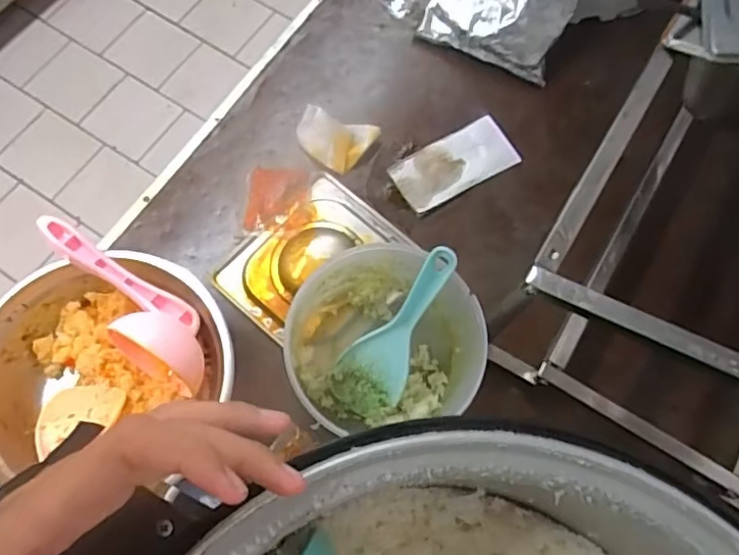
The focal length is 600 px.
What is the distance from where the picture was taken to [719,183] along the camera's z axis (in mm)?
664

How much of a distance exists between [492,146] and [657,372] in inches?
11.90

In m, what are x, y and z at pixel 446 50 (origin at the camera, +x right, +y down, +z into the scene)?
(0.095, -0.277, 0.733)

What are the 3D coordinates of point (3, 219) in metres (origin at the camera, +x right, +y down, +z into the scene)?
(-0.880, -0.139, 1.443)

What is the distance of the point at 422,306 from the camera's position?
0.538m

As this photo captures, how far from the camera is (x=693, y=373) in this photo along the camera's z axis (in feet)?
2.003

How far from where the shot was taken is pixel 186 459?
21.7 centimetres

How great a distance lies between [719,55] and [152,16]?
1537 millimetres

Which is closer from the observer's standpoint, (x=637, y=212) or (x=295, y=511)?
(x=295, y=511)

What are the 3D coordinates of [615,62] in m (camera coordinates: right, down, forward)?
(0.293, -0.256, 0.716)

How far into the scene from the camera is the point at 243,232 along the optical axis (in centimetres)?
65.0

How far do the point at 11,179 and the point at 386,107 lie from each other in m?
1.169

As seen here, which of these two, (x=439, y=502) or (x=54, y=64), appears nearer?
(x=439, y=502)

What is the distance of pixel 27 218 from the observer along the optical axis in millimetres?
1451

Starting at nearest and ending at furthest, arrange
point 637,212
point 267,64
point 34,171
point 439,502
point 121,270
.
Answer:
point 439,502 → point 121,270 → point 637,212 → point 267,64 → point 34,171

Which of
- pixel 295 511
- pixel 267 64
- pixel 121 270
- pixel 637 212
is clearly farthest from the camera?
pixel 267 64

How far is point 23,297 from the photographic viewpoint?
0.557 m

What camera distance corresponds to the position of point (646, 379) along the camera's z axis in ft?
2.036

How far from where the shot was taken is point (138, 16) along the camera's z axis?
63.11 inches

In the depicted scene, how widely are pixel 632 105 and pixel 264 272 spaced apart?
381 mm

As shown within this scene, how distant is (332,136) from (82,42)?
1224 mm

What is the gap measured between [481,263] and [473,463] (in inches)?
15.69

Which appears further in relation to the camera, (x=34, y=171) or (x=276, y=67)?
(x=34, y=171)
